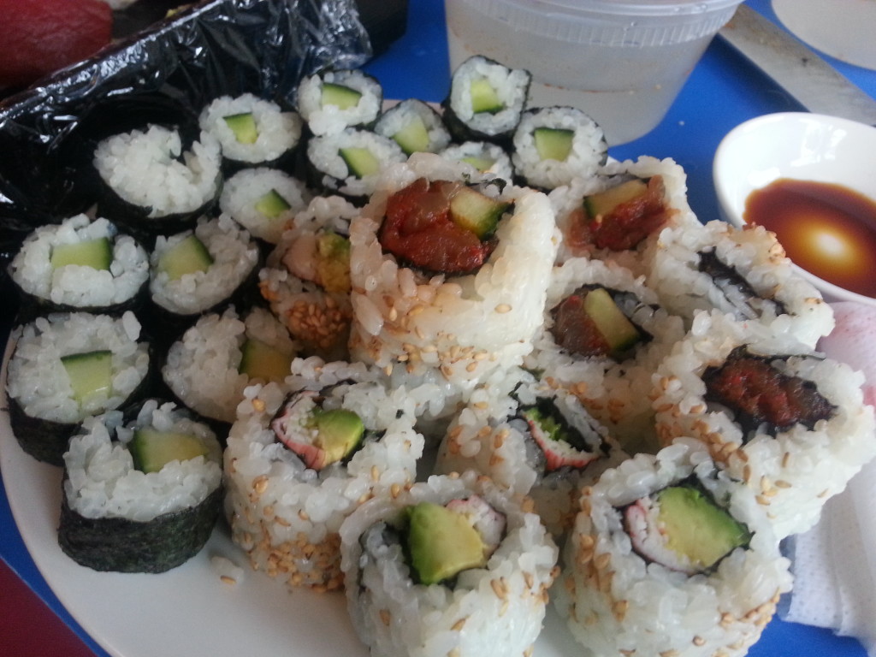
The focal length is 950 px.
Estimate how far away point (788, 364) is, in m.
0.204
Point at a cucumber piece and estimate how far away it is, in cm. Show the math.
Pixel: (162, 448)
Opposite edges: (128, 450), (206, 446)
Size in the image = √((206 - 128)² + (450 - 446)²) = 78 px
Actual size ≈ 1.7 cm
Depth = focal length · actual size / size in the image = 950 · 1.7 / 78 = 20.7 cm
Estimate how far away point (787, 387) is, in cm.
20.2
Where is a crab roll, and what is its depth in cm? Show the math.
Pixel: (313, 470)
Opposite edges: (257, 568), (365, 376)
Size in the image = √((365 - 257)² + (568 - 376)²) = 220 px
Actual size ≈ 4.6 cm
Depth = focal length · actual size / size in the image = 950 · 4.6 / 220 = 19.9 cm
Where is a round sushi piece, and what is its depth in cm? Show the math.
Pixel: (450, 280)
Opposite edges: (421, 374), (470, 169)
Size in the image = √((470 - 421)² + (374 - 169)²) = 211 px
Actual size ≈ 4.5 cm
Depth = focal length · actual size / size in the image = 950 · 4.5 / 211 = 20.3 cm
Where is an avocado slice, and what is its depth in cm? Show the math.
Pixel: (441, 542)
Opposite edges: (407, 508), (470, 568)
Size in the image = √((470 - 407)² + (568 - 508)²) = 87 px
Actual size ≈ 1.7 cm
Depth = focal length · actual size / size in the image = 950 · 1.7 / 87 = 18.6 cm
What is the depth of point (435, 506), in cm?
18.7
